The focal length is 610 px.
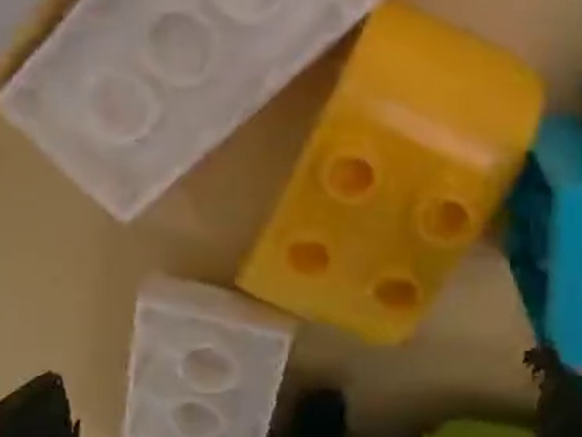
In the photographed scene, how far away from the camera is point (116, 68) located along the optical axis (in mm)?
101

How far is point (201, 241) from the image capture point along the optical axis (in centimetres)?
13.1

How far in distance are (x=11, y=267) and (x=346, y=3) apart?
9.9 centimetres

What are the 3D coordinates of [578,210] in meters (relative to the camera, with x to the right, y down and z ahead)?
(0.040, -0.001, 0.084)

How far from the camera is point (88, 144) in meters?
0.110

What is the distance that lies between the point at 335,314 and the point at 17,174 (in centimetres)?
7.3

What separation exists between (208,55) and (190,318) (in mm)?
55

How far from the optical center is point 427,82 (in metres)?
0.092

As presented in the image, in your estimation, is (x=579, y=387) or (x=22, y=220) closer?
(x=579, y=387)

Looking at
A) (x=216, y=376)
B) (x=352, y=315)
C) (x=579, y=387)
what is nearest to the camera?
(x=579, y=387)

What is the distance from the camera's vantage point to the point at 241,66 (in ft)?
0.325

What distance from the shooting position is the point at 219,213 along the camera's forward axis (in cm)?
12.7

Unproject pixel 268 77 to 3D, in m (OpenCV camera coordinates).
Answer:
(-0.004, -0.023, 0.099)

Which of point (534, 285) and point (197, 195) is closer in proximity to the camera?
point (534, 285)

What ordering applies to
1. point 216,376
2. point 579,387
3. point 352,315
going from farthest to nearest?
point 216,376 → point 352,315 → point 579,387

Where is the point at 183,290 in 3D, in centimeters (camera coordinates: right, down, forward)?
(-2.2, 1.5, 12.8)

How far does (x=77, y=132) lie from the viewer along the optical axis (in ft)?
0.358

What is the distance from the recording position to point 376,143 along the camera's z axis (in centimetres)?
9.6

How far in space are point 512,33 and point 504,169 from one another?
0.082 ft

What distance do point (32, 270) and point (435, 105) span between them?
100 millimetres

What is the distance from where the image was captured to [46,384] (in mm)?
90

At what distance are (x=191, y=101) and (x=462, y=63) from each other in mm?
45
